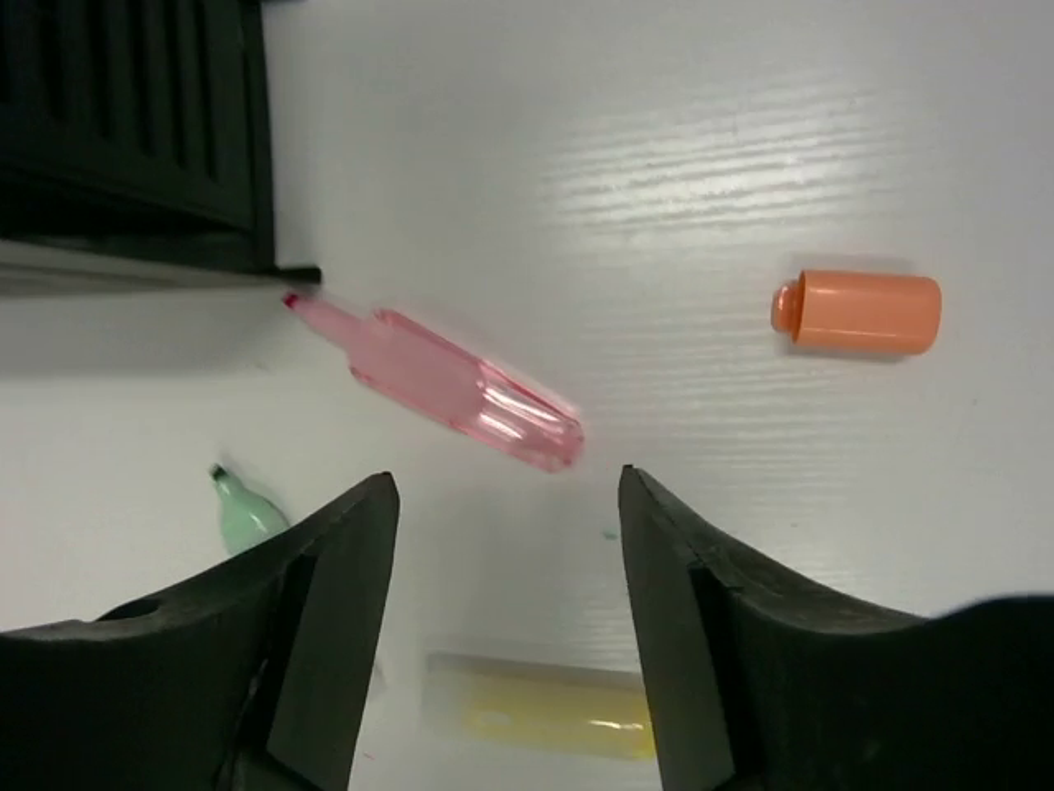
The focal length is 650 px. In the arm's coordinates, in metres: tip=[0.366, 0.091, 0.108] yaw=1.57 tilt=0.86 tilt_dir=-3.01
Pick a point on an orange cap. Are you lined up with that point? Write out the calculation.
Orange cap: at (860, 312)
Going straight down, the gripper lands at: (552, 450)
Gap right in the image ~ 0.096 m
Gap up in the image ~ 0.043 m
Image right, in the arm's axes = (cos(yaw), sin(yaw)) = (cos(1.57), sin(1.57)) = (0.001, 1.000)
Image up, in the arm's axes = (-sin(yaw), cos(yaw)) = (-1.000, 0.001)
Move = gap right * image right + gap up * image up = 0.096 * (0.001, 1.000) + 0.043 * (-1.000, 0.001) = (-0.043, 0.096) m
Target = tip + move = (0.366, 0.091) + (-0.043, 0.096) = (0.323, 0.187) m
Distance to move = sqrt((-0.043)**2 + 0.096**2) = 0.105 m
Lined up (within 0.02 m)? 0.105 >= 0.02, so no
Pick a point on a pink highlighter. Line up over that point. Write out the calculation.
Pink highlighter: at (447, 384)
Going straight down, the gripper lands at: (552, 450)
Gap right in the image ~ -0.036 m
Gap up in the image ~ 0.023 m
Image right, in the arm's axes = (cos(yaw), sin(yaw)) = (cos(1.57), sin(1.57)) = (0.001, 1.000)
Image up, in the arm's axes = (-sin(yaw), cos(yaw)) = (-1.000, 0.001)
Move = gap right * image right + gap up * image up = -0.036 * (0.001, 1.000) + 0.023 * (-1.000, 0.001) = (-0.023, -0.036) m
Target = tip + move = (0.366, 0.091) + (-0.023, -0.036) = (0.343, 0.055) m
Distance to move = sqrt((-0.023)**2 + (-0.036)**2) = 0.043 m
Already lined up (within 0.02 m)? 0.043 >= 0.02, so no
